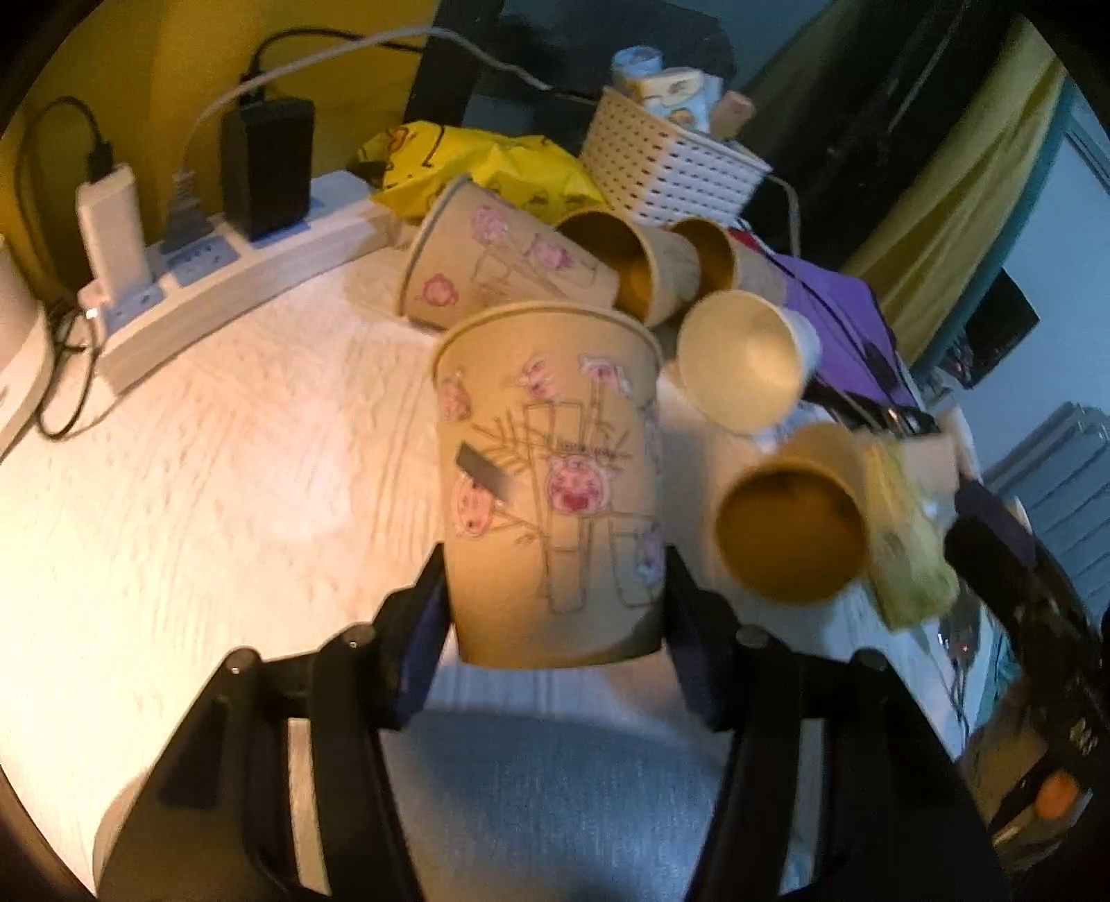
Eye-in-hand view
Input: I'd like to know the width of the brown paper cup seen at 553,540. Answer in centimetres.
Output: 5.3 cm.
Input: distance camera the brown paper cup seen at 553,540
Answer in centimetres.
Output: 8.6 cm.
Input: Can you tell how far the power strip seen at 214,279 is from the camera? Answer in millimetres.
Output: 136 mm.
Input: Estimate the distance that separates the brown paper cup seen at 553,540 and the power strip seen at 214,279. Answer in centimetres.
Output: 18.8 cm.
